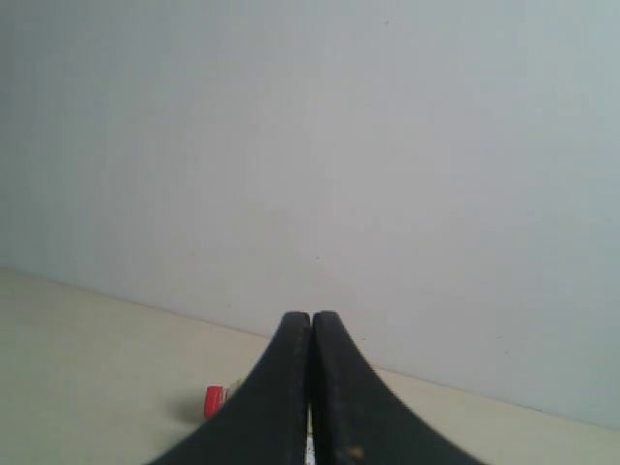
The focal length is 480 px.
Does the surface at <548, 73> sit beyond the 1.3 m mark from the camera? no
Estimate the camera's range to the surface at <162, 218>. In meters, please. around 0.867 m
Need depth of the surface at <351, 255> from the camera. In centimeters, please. around 76.7 cm
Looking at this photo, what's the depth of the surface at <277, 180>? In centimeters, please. around 77.9 cm
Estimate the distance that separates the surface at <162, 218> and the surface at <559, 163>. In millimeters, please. around 644 mm
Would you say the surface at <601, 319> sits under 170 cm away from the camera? yes
